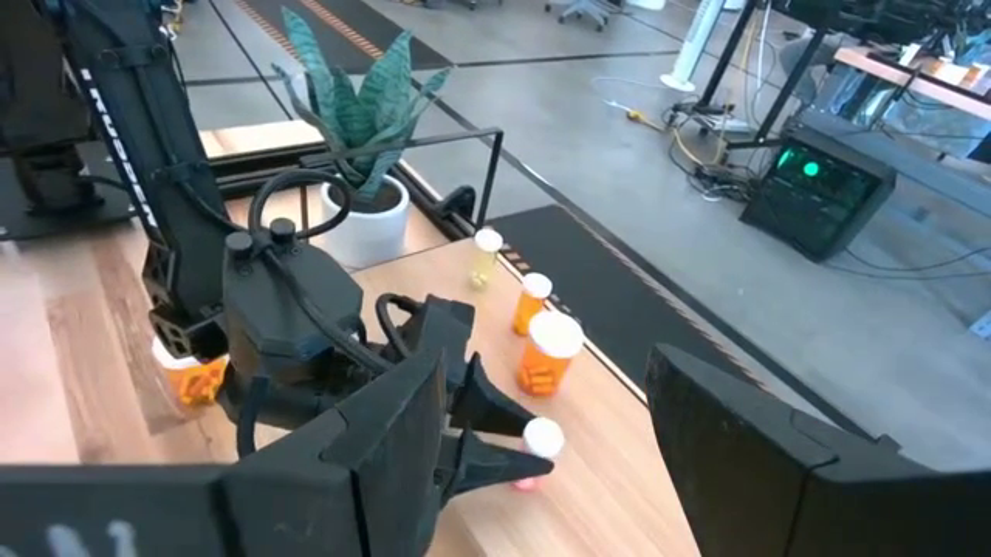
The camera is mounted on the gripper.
The camera is separated from the white cap @ 542,432 by 34.5 centimeters.
To grasp the white cap @ 542,432, the gripper must open about 2.8 centimeters.
